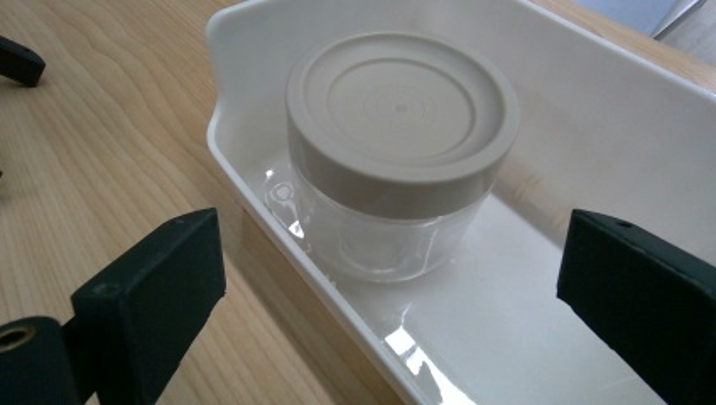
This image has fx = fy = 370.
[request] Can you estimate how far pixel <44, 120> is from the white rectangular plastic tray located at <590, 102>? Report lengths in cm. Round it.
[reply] 31 cm
